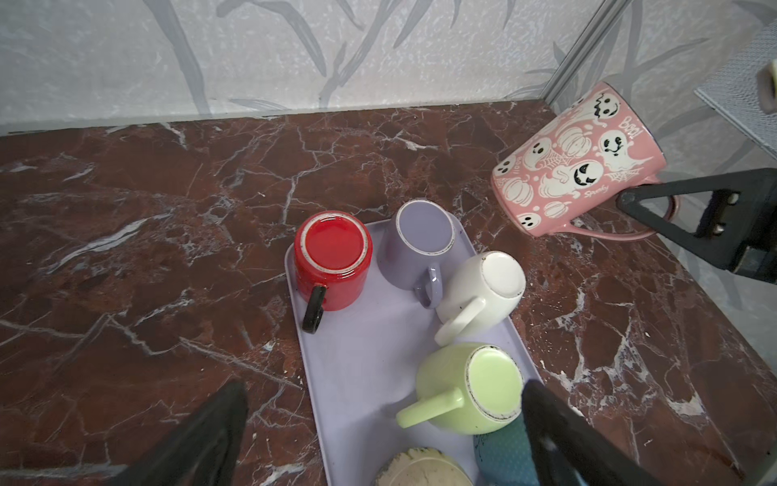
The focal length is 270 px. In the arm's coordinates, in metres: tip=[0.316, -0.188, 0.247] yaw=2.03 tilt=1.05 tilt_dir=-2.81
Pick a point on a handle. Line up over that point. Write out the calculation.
Handle: pixel (449, 400)
Going straight down, the gripper lands at: (337, 420)
Error right in the image ≈ 0.089 m
Error up in the image ≈ 0.011 m
Image right, in the arm's axes = (cos(yaw), sin(yaw)) = (cos(2.03), sin(2.03)) = (-0.443, 0.896)
Image up, in the arm's axes = (-sin(yaw), cos(yaw)) = (-0.896, -0.443)
Move = error right × image right + error up × image up = 0.089 × (-0.443, 0.896) + 0.011 × (-0.896, -0.443) = (-0.049, 0.075) m
Goal = tip + move = (0.316, -0.188) + (-0.049, 0.075) = (0.267, -0.113) m
Distance to move = √((-0.049)² + 0.075²) = 0.090 m
Lined up before the move (within 0.02 m)? 0.090 ≥ 0.02, so no
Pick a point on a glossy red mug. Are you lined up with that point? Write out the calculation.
Glossy red mug: pixel (333, 241)
Going straight down, the gripper lands at: (337, 420)
Error right in the image ≈ -0.023 m
Error up in the image ≈ 0.149 m
Image right, in the arm's axes = (cos(yaw), sin(yaw)) = (cos(2.03), sin(2.03)) = (-0.443, 0.896)
Image up, in the arm's axes = (-sin(yaw), cos(yaw)) = (-0.896, -0.443)
Move = error right × image right + error up × image up = -0.023 × (-0.443, 0.896) + 0.149 × (-0.896, -0.443) = (-0.123, -0.087) m
Goal = tip + move = (0.316, -0.188) + (-0.123, -0.087) = (0.193, -0.275) m
Distance to move = √((-0.123)² + (-0.087)²) = 0.151 m
Lined up (within 0.02 m)? 0.151 ≥ 0.02, so no
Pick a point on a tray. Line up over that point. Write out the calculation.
Tray: pixel (368, 348)
Going straight down, the gripper lands at: (337, 420)
Error right in the image ≈ 0.031 m
Error up in the image ≈ 0.069 m
Image right, in the arm's axes = (cos(yaw), sin(yaw)) = (cos(2.03), sin(2.03)) = (-0.443, 0.896)
Image up, in the arm's axes = (-sin(yaw), cos(yaw)) = (-0.896, -0.443)
Move = error right × image right + error up × image up = 0.031 × (-0.443, 0.896) + 0.069 × (-0.896, -0.443) = (-0.076, -0.003) m
Goal = tip + move = (0.316, -0.188) + (-0.076, -0.003) = (0.240, -0.191) m
Distance to move = √((-0.076)² + (-0.003)²) = 0.076 m
Lined up before the move (within 0.02 m)? 0.076 ≥ 0.02, so no
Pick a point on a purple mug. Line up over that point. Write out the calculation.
Purple mug: pixel (419, 238)
Going straight down, the gripper lands at: (337, 420)
Error right in the image ≈ 0.072 m
Error up in the image ≈ 0.164 m
Image right, in the arm's axes = (cos(yaw), sin(yaw)) = (cos(2.03), sin(2.03)) = (-0.443, 0.896)
Image up, in the arm's axes = (-sin(yaw), cos(yaw)) = (-0.896, -0.443)
Move = error right × image right + error up × image up = 0.072 × (-0.443, 0.896) + 0.164 × (-0.896, -0.443) = (-0.179, -0.008) m
Goal = tip + move = (0.316, -0.188) + (-0.179, -0.008) = (0.137, -0.196) m
Distance to move = √((-0.179)² + (-0.008)²) = 0.179 m
Lined up before the move (within 0.02 m)? 0.179 ≥ 0.02, so no
